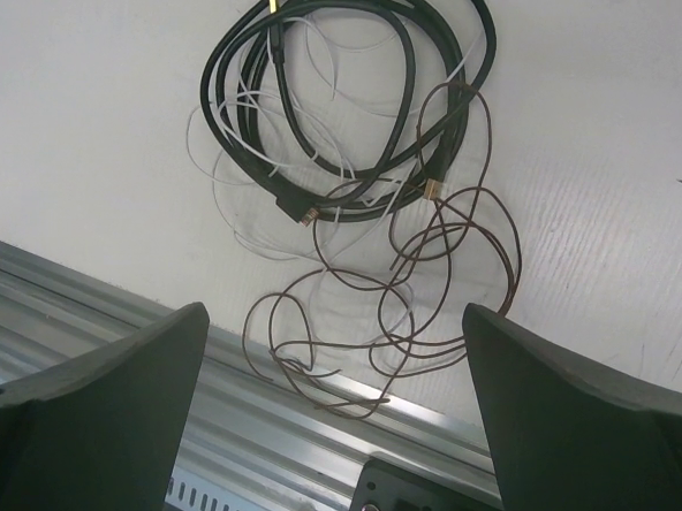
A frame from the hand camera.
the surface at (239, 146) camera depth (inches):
12.1
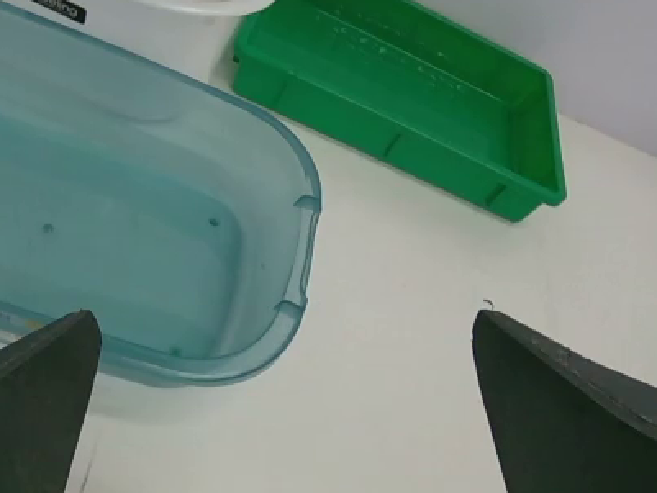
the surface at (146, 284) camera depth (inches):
18.9
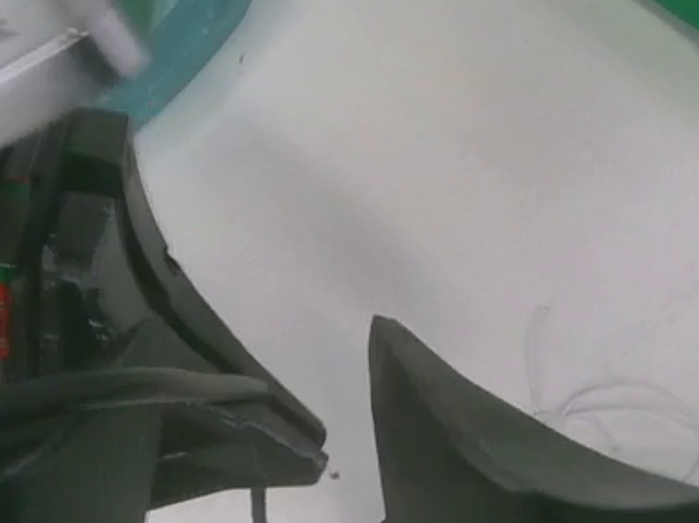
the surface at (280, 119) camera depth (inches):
18.4
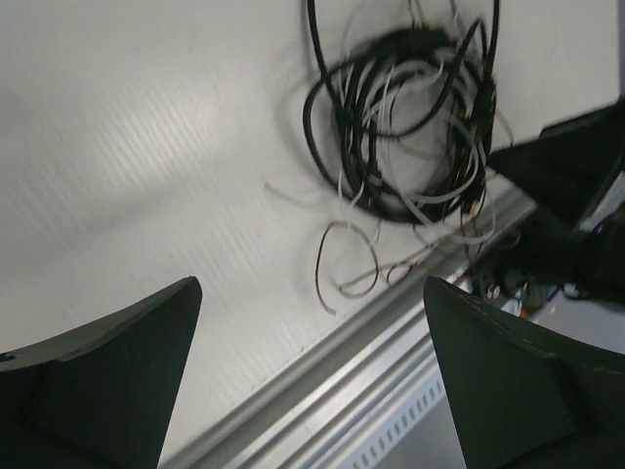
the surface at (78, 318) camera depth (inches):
8.7
